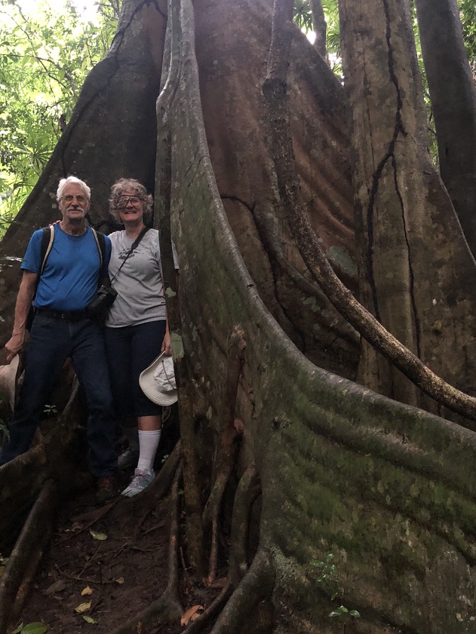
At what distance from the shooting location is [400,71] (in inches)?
108

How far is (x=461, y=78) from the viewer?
12.5 feet

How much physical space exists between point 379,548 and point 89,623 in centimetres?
149

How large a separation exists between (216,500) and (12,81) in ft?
31.2

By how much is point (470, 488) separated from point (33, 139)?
23.2 ft

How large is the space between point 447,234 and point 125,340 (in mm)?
2045

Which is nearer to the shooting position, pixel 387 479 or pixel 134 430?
pixel 387 479

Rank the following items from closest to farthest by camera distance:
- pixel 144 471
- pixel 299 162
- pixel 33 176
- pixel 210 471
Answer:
pixel 210 471
pixel 144 471
pixel 299 162
pixel 33 176

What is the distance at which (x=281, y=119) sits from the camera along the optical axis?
96.7 inches

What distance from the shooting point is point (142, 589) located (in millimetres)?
2604

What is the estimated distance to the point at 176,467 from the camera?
11.0 feet

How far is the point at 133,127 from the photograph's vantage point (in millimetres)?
4662

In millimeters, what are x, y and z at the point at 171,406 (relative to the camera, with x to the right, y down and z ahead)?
(-478, 644, 3981)

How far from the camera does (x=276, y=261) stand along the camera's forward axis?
3500 mm

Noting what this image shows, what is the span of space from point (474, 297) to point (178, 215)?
1626 mm

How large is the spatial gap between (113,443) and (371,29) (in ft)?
9.14

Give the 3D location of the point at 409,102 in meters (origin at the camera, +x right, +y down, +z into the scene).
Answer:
(0.84, -1.05, 2.73)

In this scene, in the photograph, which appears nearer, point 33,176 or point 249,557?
point 249,557

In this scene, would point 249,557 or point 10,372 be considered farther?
point 10,372

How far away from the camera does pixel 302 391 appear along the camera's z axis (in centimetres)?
196

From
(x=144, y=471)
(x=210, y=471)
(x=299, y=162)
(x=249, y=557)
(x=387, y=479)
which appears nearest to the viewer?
(x=387, y=479)

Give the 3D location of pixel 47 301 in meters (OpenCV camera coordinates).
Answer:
(-1.18, -0.09, 3.41)

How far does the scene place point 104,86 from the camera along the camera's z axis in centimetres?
472
